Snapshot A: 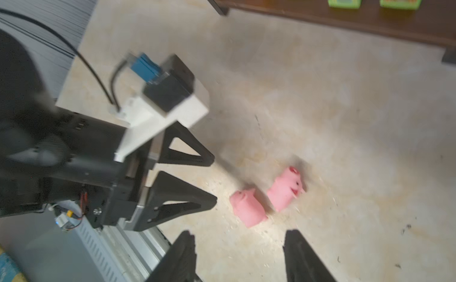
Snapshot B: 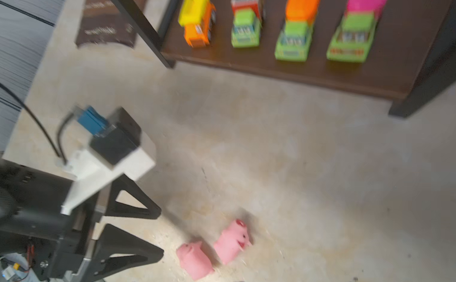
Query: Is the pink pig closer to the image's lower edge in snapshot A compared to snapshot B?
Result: no
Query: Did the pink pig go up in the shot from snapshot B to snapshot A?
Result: yes
